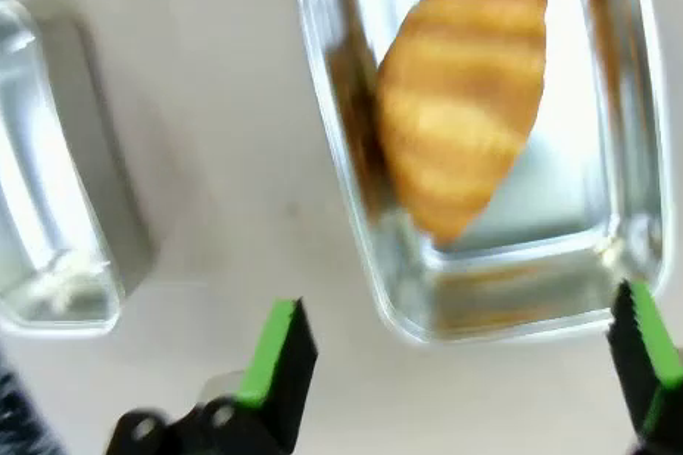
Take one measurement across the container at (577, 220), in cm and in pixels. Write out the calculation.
Real size ≈ 13.2 cm
Opposite edges: (329, 145), (661, 86)
Size in the image = √((661 - 329)² + (145 - 86)²) = 337 px
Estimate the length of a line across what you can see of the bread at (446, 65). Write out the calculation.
Real size ≈ 6.4 cm
Opposite edges: (396, 39), (536, 112)
Size in the image = √((536 - 396)² + (112 - 39)²) = 158 px
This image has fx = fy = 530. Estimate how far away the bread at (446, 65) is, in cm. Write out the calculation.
Distance = focal length × real size / size in the image = 530 × 6.4 / 158 = 21.5 cm
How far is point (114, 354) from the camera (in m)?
0.325
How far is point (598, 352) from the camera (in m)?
0.290
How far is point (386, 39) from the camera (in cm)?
24.2
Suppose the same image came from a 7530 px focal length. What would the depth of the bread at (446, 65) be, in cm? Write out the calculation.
Distance = focal length × real size / size in the image = 7530 × 6.4 / 158 = 305.0 cm
